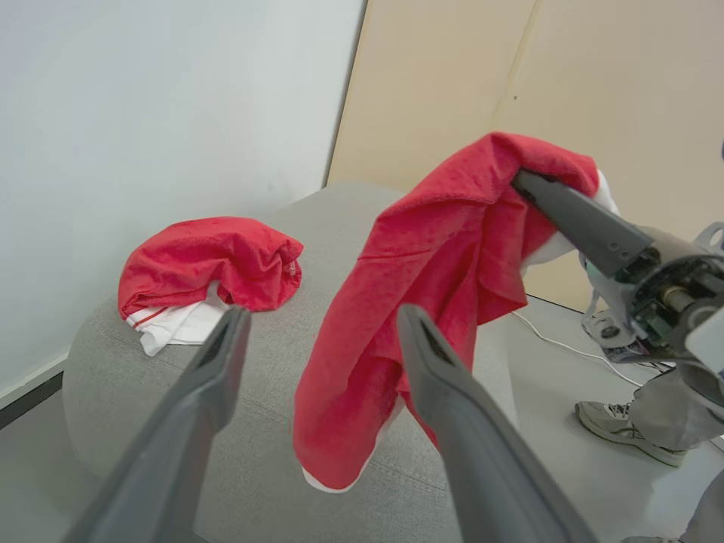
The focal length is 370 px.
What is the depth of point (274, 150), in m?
1.172
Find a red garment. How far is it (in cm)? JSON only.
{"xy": [453, 238], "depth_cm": 18.8}
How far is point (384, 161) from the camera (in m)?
1.541
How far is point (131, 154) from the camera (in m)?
0.669
